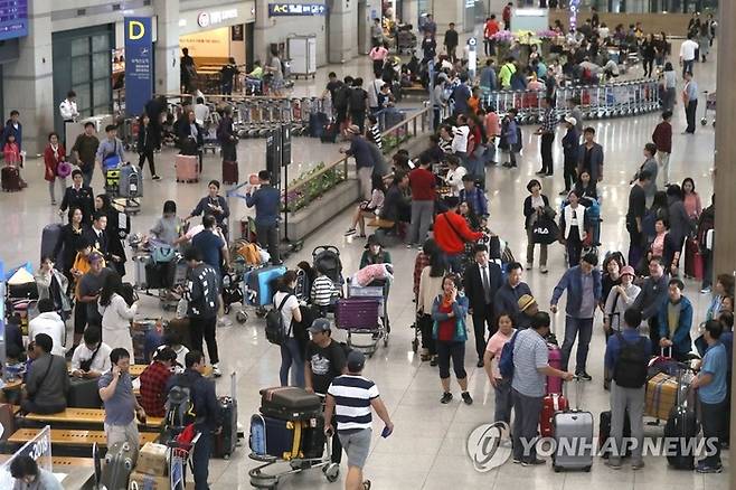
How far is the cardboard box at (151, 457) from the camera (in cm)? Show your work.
Edge pixels: (136, 463), (168, 463)
Real span ≈ 27.3 cm
Span in the image = 168 - 136 = 32 px
Focal length ≈ 1610 px
Depth = focal length * real span / span in the image = 1610 * 27.3 / 32 = 1373.5 cm
